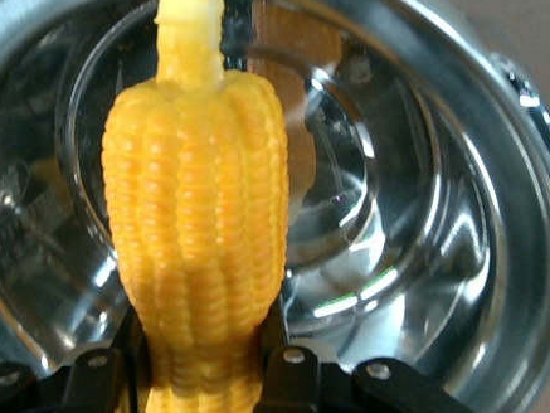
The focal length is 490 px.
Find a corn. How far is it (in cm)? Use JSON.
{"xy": [194, 141], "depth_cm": 11.7}
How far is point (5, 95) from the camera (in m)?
0.191
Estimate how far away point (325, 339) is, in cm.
25.2
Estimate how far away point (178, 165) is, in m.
0.117
